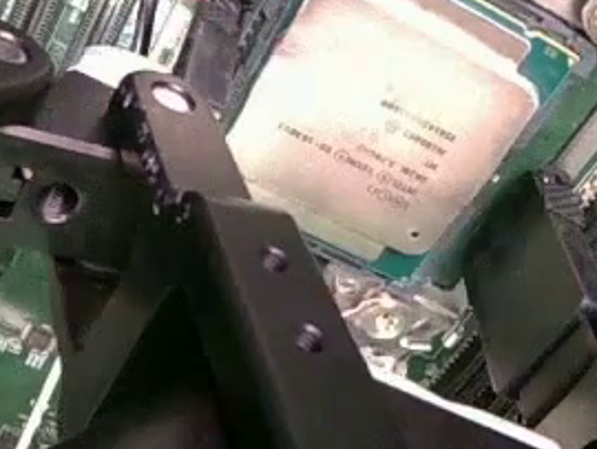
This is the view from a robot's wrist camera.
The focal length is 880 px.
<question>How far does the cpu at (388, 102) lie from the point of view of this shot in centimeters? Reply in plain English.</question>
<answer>The distance between the lens and the cpu at (388, 102) is 14.1 centimetres.</answer>
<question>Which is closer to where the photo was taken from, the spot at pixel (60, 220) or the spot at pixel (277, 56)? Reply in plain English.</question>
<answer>In this photo, of the spot at pixel (60, 220) and the spot at pixel (277, 56), the one closer to the camera is the spot at pixel (60, 220).</answer>
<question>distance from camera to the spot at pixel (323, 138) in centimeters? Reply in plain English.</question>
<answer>In camera coordinates, the spot at pixel (323, 138) has a depth of 14.5 centimetres.</answer>
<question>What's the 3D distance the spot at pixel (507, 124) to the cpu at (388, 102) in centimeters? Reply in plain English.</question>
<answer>The spot at pixel (507, 124) and the cpu at (388, 102) are 2.0 centimetres apart.</answer>
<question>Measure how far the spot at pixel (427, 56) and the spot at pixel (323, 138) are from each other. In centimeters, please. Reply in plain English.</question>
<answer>The actual distance between the spot at pixel (427, 56) and the spot at pixel (323, 138) is close to 2.2 centimetres.</answer>
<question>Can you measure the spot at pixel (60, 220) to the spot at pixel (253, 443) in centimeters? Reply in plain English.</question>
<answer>The spot at pixel (60, 220) and the spot at pixel (253, 443) are 4.8 centimetres apart.</answer>
